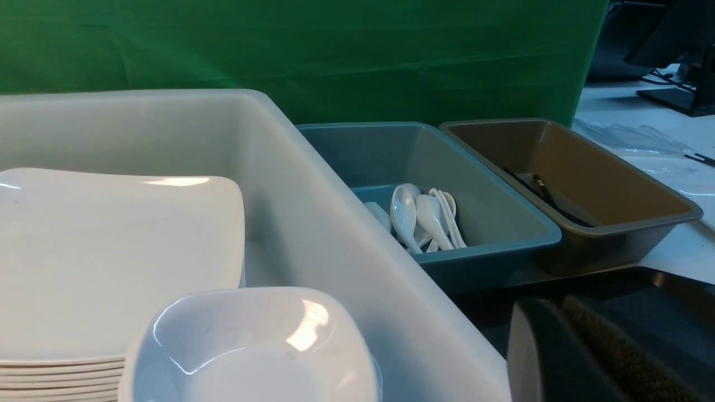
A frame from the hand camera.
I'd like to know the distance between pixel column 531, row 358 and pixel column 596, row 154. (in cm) About 73.3 centimeters.
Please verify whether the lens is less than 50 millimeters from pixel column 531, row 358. No.
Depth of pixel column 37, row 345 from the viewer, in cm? About 34.8 centimeters.
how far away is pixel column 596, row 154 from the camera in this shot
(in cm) About 75.1 centimeters.
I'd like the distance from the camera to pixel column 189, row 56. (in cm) About 56.2 centimeters.
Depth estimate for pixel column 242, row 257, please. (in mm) About 437 millimeters.
